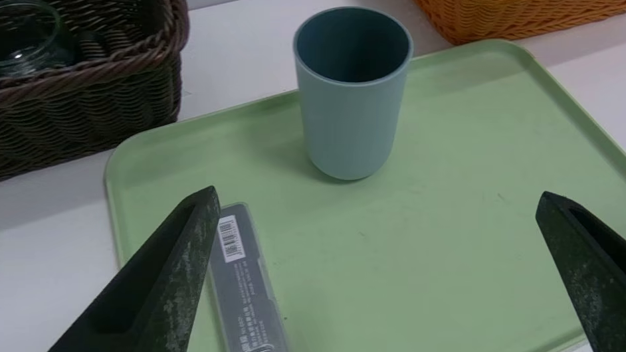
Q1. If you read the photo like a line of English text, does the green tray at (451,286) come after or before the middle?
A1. After.

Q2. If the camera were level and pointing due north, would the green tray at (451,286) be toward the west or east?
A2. East.

